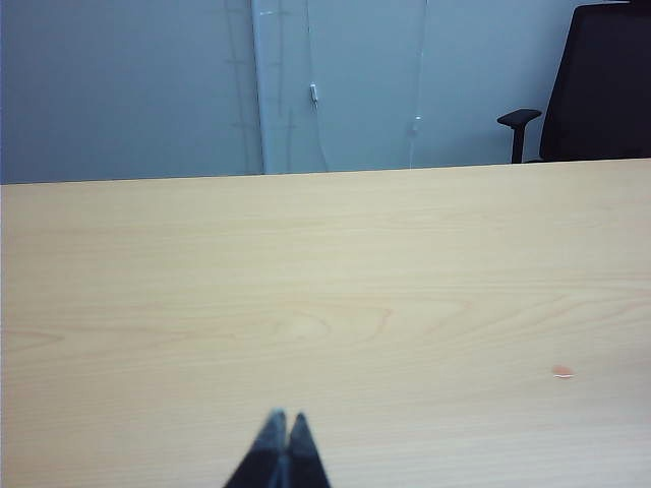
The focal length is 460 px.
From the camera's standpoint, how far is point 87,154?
1.71 metres

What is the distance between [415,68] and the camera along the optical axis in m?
1.70

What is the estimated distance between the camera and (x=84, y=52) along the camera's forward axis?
1.55 meters

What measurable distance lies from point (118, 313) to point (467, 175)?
51.3cm

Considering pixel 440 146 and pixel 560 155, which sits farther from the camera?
pixel 440 146

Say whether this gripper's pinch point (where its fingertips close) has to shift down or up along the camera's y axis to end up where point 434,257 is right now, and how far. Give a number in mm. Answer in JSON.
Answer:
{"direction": "up", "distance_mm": 25}

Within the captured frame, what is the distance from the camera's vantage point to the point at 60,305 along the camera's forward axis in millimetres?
406

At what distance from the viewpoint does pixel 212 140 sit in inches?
68.35

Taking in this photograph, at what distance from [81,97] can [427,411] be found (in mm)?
1729

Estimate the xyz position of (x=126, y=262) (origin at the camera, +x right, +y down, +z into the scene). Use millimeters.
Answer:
(-211, 18, 472)

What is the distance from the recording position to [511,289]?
424 mm

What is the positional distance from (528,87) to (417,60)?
1.504 ft

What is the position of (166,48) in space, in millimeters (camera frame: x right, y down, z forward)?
(-569, -669, 1575)

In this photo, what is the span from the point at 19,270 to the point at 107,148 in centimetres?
140.5

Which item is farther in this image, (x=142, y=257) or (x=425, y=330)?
(x=142, y=257)

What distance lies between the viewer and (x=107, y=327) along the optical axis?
1.240ft

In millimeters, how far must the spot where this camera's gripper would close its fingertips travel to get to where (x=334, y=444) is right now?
200

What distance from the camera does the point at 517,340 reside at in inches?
14.21

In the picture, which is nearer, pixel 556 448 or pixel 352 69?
pixel 556 448

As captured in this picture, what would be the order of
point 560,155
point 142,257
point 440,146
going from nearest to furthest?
point 142,257 < point 560,155 < point 440,146

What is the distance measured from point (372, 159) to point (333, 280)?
4.792 feet

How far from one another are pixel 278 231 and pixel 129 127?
1.39 m

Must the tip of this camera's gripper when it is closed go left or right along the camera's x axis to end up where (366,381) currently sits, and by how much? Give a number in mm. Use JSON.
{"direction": "right", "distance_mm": 32}

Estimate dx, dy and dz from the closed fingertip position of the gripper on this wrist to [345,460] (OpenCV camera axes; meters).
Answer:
(0.016, 0.086, 0.173)

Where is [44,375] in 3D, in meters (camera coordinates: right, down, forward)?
(-0.207, 0.093, 0.331)

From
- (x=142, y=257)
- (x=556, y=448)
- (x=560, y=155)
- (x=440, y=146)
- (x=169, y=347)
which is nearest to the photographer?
(x=556, y=448)

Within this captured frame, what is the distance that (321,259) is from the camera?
0.47m
